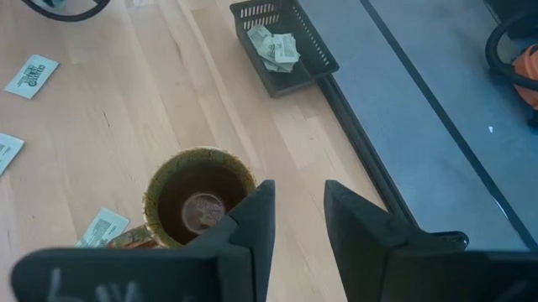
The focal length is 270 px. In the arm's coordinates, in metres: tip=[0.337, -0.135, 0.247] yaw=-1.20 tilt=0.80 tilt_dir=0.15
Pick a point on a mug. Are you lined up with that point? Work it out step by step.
Mug: at (197, 197)
Spot straight below the gripper: (230, 242)
Offset right in the image: about -0.045 m
Offset up in the image: about 0.052 m
Image right, in the arm's axes = (cos(yaw), sin(yaw)) = (cos(-1.20), sin(-1.20)) = (0.362, -0.932)
Image up, in the arm's axes = (-sin(yaw), cos(yaw)) = (0.932, 0.362)
Move = offset right * image right + offset up * image up = -0.045 * (0.362, -0.932) + 0.052 * (0.932, 0.362) = (0.032, 0.061) m
Goal = tip + move = (0.337, -0.135) + (0.032, 0.061) = (0.369, -0.074) m
Length of the move = sqrt(0.032^2 + 0.061^2) = 0.069 m
Lined up (within 0.02 m)? 0.069 >= 0.02, so no
